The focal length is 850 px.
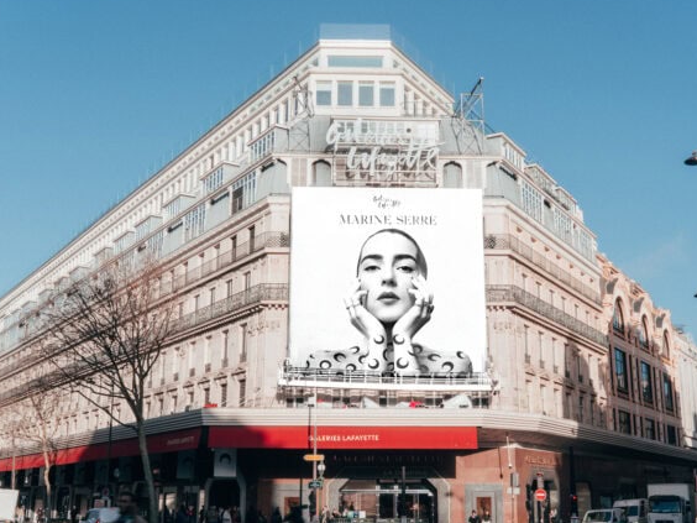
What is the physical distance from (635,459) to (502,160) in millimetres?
24905

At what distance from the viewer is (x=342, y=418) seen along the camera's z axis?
41134mm

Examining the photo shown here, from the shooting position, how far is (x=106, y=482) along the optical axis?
5543 cm

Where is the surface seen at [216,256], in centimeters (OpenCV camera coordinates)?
(-800, -30, 5172)

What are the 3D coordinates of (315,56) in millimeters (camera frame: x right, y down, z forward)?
(-2240, -14096, 58503)

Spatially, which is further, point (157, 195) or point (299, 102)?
point (157, 195)

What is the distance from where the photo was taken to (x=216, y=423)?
40.7 m

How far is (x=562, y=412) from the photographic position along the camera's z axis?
49830 mm

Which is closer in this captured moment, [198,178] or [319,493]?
[319,493]

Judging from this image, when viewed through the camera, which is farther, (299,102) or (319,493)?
(299,102)

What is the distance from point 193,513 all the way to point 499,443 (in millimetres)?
16516

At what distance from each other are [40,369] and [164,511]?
25207 millimetres

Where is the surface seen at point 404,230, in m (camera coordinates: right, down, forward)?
(3.03, -1.66, 45.47)

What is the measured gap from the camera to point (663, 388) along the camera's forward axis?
69.1 metres

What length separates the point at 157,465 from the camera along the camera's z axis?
49.1 metres

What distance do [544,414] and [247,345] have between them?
16.2m

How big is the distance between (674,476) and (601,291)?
57.7ft

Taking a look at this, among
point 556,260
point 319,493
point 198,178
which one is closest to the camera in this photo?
point 319,493

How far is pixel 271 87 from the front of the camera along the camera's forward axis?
63855 millimetres

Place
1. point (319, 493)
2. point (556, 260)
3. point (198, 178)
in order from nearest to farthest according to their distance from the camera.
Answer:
1. point (319, 493)
2. point (556, 260)
3. point (198, 178)

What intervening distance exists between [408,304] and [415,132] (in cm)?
1072

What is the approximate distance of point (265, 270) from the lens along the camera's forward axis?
152 feet

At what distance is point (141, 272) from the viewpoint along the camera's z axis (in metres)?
45.2
